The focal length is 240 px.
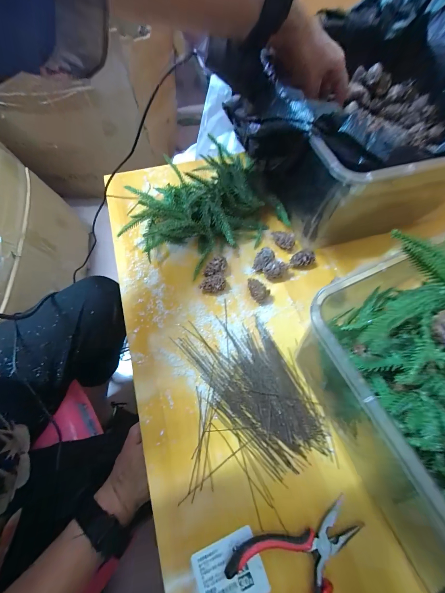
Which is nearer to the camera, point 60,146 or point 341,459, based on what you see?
point 341,459

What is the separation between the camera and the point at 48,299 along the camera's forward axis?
1.351 ft

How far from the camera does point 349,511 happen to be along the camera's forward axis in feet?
0.778

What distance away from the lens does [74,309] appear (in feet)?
1.359

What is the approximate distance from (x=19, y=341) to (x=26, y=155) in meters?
0.819

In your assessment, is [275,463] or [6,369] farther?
[6,369]

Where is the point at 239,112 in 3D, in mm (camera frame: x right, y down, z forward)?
(24, -257, 338)

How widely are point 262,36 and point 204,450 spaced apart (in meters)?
0.440

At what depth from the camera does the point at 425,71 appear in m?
0.362

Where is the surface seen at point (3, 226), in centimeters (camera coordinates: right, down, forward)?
(-52.8, -16.9, 58.4)

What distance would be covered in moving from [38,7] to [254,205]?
257 millimetres

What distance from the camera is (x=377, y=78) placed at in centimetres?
38.9

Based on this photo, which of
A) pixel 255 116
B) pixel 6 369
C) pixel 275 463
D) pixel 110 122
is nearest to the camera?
pixel 275 463

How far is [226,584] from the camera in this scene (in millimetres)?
217

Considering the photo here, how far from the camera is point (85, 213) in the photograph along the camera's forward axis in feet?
3.497

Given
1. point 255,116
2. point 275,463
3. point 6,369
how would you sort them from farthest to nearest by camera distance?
point 6,369
point 255,116
point 275,463

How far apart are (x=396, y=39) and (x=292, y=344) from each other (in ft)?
1.554

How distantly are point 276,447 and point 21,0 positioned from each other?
0.417m

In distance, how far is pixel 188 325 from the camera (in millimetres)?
310

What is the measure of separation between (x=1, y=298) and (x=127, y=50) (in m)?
0.735

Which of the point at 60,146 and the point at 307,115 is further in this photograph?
the point at 60,146

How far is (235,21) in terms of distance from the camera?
242 millimetres

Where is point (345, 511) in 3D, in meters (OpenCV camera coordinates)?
(0.120, 0.211, 0.237)
